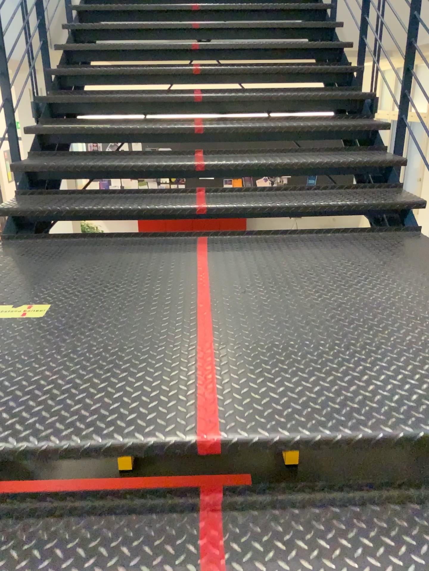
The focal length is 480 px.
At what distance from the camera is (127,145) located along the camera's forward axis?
2.88 metres

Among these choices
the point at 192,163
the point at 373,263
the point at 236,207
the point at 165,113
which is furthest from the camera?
the point at 165,113

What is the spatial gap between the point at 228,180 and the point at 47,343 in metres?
1.61

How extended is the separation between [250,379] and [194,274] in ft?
2.55

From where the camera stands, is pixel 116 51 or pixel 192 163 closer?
pixel 192 163

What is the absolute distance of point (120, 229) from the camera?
2469mm

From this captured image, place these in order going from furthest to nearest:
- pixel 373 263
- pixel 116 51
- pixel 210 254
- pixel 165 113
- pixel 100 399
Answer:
pixel 116 51 > pixel 165 113 > pixel 210 254 > pixel 373 263 > pixel 100 399

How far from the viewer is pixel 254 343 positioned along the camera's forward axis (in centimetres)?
137

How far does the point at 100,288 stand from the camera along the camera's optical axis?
1781mm

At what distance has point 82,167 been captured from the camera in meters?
2.72

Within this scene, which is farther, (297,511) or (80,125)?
(80,125)

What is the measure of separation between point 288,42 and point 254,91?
2.48 ft

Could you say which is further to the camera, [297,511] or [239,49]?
[239,49]

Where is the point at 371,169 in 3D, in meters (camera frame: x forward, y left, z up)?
(2.81, -0.93, 0.65)

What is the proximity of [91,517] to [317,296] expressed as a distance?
1.00 metres

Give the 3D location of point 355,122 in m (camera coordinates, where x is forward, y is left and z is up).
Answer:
(2.98, -0.89, 0.98)

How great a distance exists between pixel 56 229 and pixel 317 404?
1.81 metres

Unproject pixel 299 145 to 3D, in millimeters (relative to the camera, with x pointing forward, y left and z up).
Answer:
(2916, -526, 824)

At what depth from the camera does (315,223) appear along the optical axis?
2.46m

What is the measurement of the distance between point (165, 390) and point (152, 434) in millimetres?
149

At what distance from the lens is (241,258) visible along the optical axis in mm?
2068

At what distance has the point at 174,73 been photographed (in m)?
3.45

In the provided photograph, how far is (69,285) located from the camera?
1.80m
